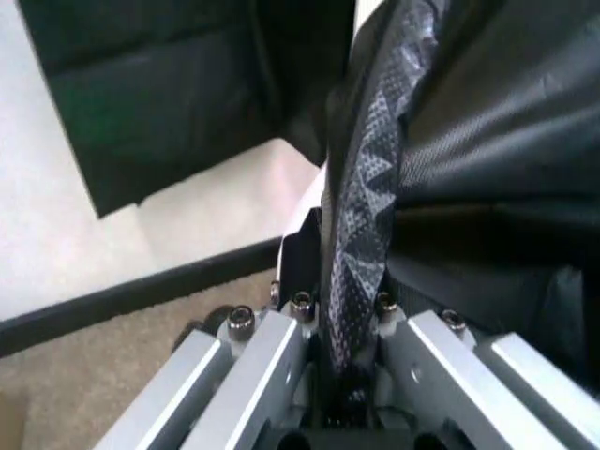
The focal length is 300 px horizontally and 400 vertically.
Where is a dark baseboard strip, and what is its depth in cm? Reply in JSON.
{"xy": [28, 330], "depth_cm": 43.5}
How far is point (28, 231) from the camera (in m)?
0.357
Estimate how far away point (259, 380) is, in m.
0.068
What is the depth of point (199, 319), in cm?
49.6
